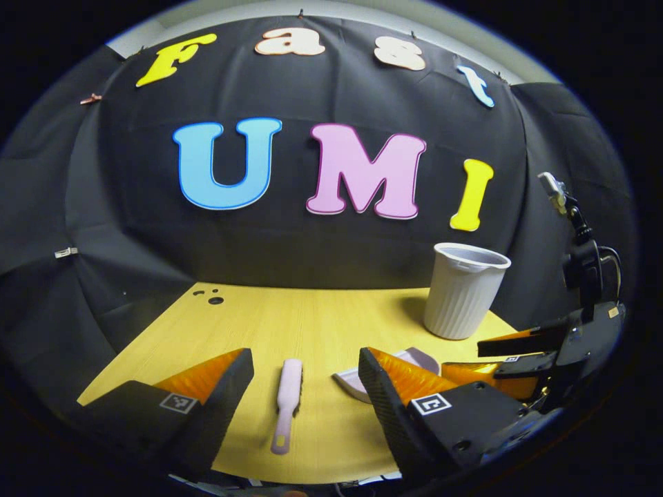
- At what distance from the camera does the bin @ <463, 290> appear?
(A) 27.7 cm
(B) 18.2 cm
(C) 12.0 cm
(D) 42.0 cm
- D
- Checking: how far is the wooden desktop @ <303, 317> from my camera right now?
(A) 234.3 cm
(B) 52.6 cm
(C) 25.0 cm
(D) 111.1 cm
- B
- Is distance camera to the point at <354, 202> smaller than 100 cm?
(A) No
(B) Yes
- B
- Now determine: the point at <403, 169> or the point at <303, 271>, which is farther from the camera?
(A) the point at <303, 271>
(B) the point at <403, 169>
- A
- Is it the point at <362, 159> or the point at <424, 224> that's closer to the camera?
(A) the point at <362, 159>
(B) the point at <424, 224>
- A
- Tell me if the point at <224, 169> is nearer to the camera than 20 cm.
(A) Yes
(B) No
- B
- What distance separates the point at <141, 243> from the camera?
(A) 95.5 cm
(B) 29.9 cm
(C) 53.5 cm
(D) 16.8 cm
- C
